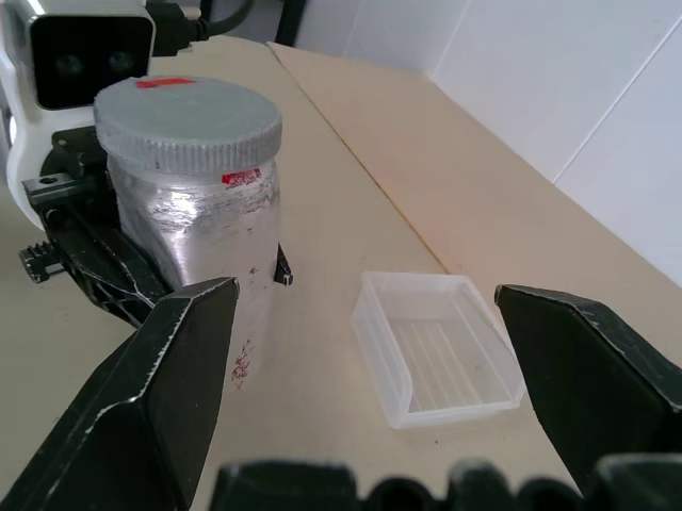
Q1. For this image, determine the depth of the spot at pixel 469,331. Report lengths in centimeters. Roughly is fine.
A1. Approximately 32 cm.

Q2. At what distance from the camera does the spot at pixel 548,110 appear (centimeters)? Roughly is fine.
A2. Roughly 72 cm.

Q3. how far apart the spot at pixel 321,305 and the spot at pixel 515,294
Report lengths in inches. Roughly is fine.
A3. It's about 9 in.

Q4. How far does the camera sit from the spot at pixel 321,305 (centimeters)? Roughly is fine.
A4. Roughly 32 cm.

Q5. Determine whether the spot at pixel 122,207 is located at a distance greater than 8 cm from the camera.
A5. yep

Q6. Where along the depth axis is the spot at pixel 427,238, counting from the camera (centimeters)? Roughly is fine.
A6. Maybe 44 cm.

